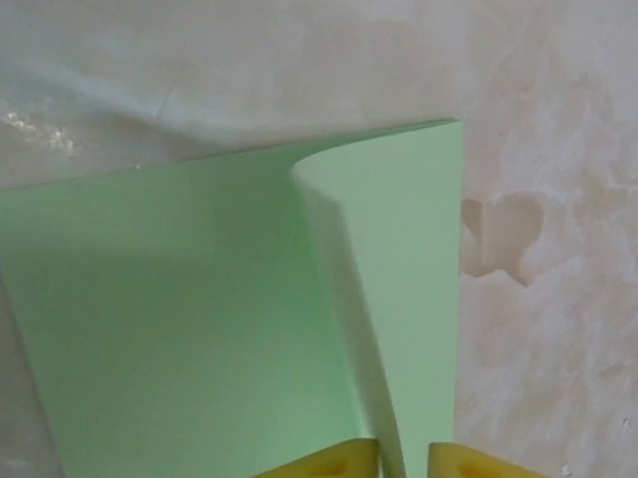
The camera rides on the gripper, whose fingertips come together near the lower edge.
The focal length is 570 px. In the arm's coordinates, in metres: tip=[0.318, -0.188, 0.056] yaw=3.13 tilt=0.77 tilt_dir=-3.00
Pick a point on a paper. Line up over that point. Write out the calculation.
Paper: pixel (199, 333)
Where the gripper would land: (273, 375)
Offset right in the picture ≈ -0.014 m
Offset up in the picture ≈ 0.015 m
Picture right, in the arm's axes = (cos(yaw), sin(yaw)) = (cos(3.13), sin(3.13)) = (-1.000, 0.012)
Picture up, in the arm's axes = (-sin(yaw), cos(yaw)) = (-0.012, -1.000)
Move = offset right × picture right + offset up × picture up = -0.014 × (-1.000, 0.012) + 0.015 × (-0.012, -1.000) = (0.014, -0.015) m
New position = tip + move = (0.318, -0.188) + (0.014, -0.015) = (0.332, -0.203) m
Distance to move = √(0.014² + (-0.015)²) = 0.021 m
Lined up before the move (within 0.02 m)? 0.021 ≥ 0.02, so no
